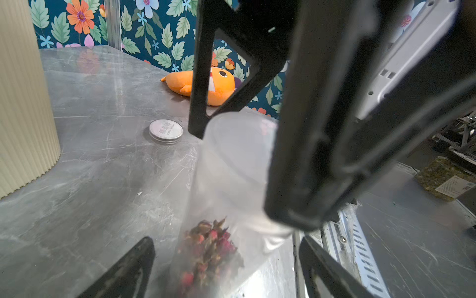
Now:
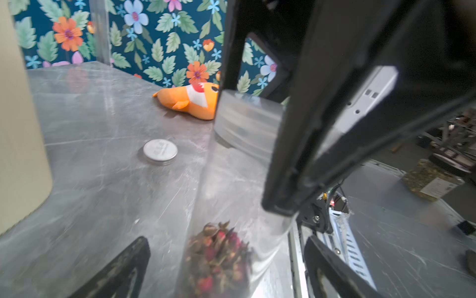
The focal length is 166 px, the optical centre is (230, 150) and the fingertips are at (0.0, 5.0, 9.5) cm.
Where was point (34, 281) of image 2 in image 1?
[38, 238]
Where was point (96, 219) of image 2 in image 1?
[100, 188]
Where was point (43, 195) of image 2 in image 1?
[50, 162]
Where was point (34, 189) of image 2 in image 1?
[42, 154]
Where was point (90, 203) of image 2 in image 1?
[95, 173]
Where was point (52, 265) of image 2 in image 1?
[56, 226]
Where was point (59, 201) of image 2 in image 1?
[66, 169]
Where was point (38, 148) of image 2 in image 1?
[48, 119]
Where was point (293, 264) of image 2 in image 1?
[295, 249]
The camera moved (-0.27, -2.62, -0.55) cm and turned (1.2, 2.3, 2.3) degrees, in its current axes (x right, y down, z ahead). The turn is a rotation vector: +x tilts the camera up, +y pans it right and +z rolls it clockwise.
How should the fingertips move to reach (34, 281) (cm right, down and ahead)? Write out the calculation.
Match in image 1: (38, 238)
Lens distortion: small, but non-square pixels can throw off triangulation
Depth by eye ~ 16.0 cm
Right of the camera ~ -19.0 cm
Down from the camera ~ 11.9 cm
From the fingertips = (right, down, depth) - fingertips = (-19.0, 11.9, 16.0) - (0.0, 5.0, 9.5) = (-19.0, 6.9, 6.5) cm
Between the fingers? no
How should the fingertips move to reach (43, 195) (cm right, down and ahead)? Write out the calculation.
Match in image 1: (50, 162)
Lens distortion: small
With the camera's turn undone = (50, 162) rotated by (-1.2, -2.3, -2.3) degrees = (35, 174)
Parallax in y = 174 - 195 = -21 px
Pixels from centre = 174 - 150 = 24 px
Depth = (focal length * move down - pixels from centre * move ahead) / parallax = (166 * (-2.62) - 24 * (-0.55)) / (-21) = (-434.92 - (-13.2)) / (-21) = -421.72 / (-21) = 20.1 cm
Right of the camera ~ -22.7 cm
Down from the camera ~ 5.2 cm
From the fingertips = (right, down, depth) - fingertips = (-22.7, 5.2, 20.1) - (0.0, 5.0, 9.5) = (-22.7, 0.2, 10.6) cm
Between the fingers? no
